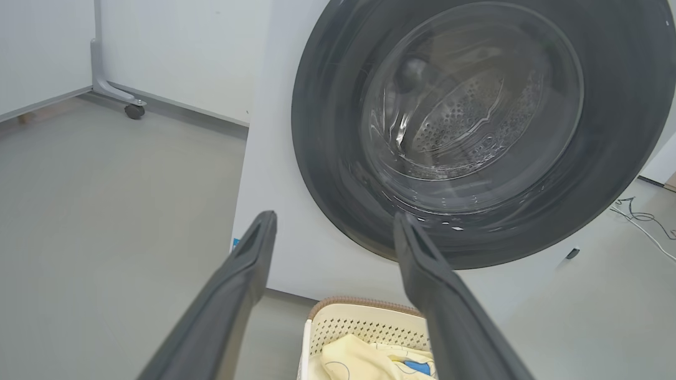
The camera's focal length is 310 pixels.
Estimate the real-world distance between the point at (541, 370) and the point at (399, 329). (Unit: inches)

16.2 inches

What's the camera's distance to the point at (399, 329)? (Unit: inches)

21.9 inches

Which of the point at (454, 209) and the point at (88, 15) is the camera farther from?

the point at (88, 15)

